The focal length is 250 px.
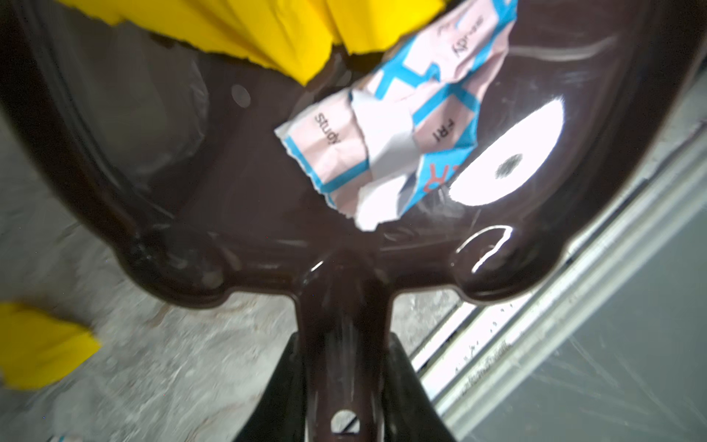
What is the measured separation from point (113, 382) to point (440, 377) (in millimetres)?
245

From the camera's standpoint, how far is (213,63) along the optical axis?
0.065 meters

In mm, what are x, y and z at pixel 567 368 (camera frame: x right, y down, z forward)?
(179, 121, 200)

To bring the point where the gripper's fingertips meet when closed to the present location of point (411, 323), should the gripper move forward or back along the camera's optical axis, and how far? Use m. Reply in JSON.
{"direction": "forward", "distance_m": 0.089}

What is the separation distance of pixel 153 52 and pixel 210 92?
0.051ft

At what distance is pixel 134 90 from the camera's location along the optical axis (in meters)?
0.066

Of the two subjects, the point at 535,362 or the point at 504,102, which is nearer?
the point at 504,102

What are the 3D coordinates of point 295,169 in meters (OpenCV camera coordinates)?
(-0.016, -0.011, 0.073)

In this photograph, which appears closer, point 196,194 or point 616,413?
point 196,194

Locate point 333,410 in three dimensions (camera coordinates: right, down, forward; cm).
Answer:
(-0.4, 4.6, 6.0)

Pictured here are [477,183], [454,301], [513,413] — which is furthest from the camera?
[513,413]

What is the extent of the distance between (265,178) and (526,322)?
8.57 inches

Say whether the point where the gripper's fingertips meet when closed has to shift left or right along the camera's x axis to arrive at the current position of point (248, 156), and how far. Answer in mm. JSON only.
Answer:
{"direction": "left", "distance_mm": 28}

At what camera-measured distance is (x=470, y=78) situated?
61 mm

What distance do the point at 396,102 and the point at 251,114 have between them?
0.040 m

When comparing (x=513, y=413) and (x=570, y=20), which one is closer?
(x=570, y=20)

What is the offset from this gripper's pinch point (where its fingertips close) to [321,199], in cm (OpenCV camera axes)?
(-0.7, -5.4, -1.8)

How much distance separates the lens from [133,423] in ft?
0.624

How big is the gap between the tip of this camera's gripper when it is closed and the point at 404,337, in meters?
0.109

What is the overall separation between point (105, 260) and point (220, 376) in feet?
0.353

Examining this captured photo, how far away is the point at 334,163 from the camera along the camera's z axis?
2.68 inches

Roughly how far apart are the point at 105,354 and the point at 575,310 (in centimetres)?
34.1

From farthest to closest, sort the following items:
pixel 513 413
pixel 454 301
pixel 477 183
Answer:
1. pixel 513 413
2. pixel 454 301
3. pixel 477 183

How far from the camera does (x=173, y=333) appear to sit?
17.1 centimetres

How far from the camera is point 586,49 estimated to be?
67 mm

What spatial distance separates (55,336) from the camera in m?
0.151

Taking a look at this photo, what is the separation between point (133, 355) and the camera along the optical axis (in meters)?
0.174
